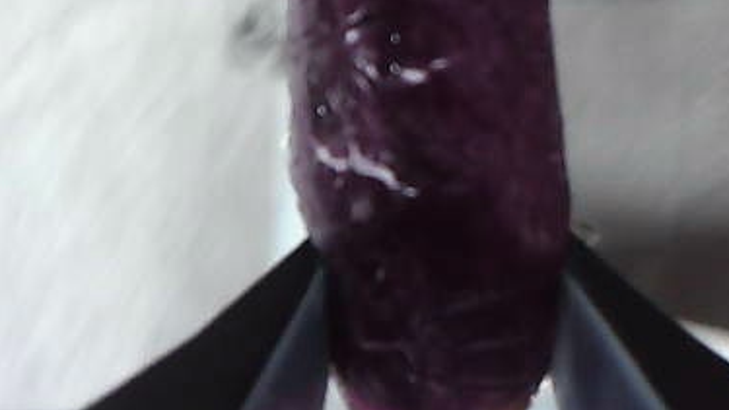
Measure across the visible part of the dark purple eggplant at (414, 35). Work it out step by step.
Physical size ≈ 3.3 cm
Opposite edges: (290, 38), (550, 33)
Size in the image = √((550 − 290)² + (38 − 33)²) = 260 px
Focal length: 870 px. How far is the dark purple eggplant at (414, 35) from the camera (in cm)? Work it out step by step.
Depth = focal length × physical size / size in the image = 870 × 3.3 / 260 = 11.0 cm
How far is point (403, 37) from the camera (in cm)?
10.3
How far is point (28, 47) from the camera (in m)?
0.547
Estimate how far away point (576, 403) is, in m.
0.109
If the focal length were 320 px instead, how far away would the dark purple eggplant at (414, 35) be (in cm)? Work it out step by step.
Depth = focal length × physical size / size in the image = 320 × 3.3 / 260 = 4.1 cm
